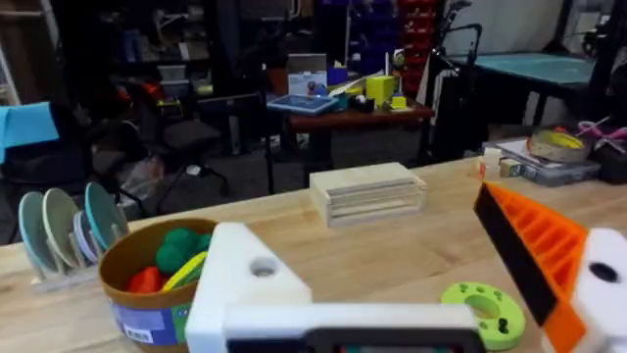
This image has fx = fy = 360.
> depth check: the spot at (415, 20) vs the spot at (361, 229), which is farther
The spot at (415, 20)
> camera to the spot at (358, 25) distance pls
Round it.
3.7 metres
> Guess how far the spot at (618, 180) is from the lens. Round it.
0.7 metres
